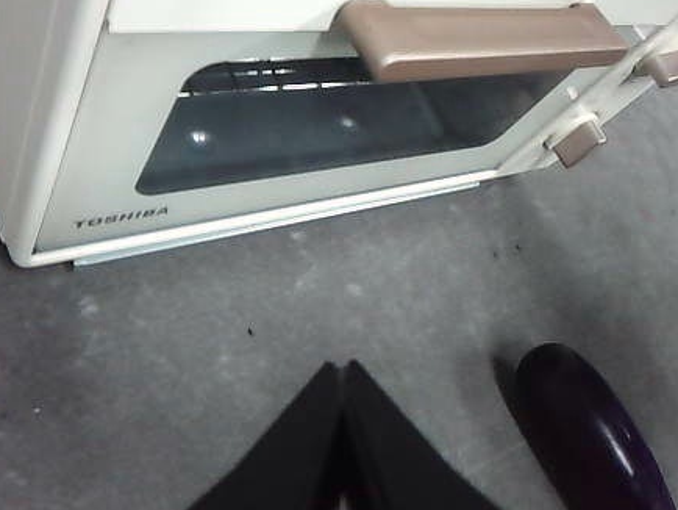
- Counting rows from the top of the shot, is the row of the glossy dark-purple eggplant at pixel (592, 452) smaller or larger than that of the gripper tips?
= larger
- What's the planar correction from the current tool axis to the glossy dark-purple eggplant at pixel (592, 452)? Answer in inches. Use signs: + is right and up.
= [5.2, -7.2]
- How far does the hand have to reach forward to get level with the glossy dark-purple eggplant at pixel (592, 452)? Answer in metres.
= 0.206
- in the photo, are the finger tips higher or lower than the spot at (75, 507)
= higher
